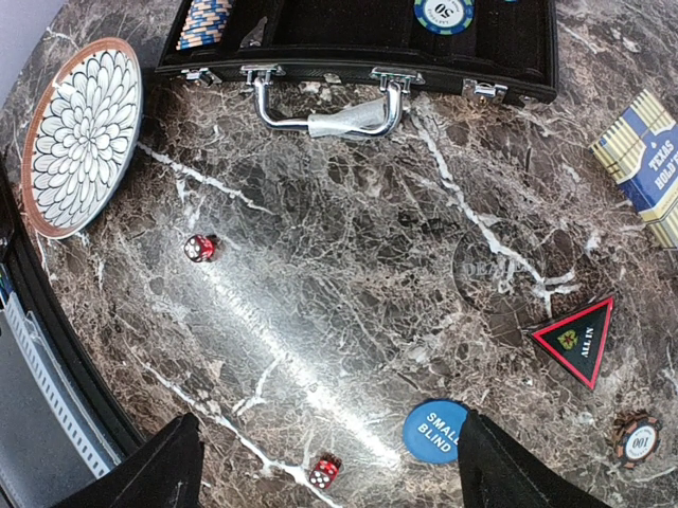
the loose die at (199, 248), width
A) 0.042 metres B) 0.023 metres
B
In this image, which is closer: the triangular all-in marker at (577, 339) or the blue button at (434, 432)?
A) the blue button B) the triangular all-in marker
B
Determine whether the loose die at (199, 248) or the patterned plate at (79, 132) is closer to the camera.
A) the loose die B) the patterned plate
A
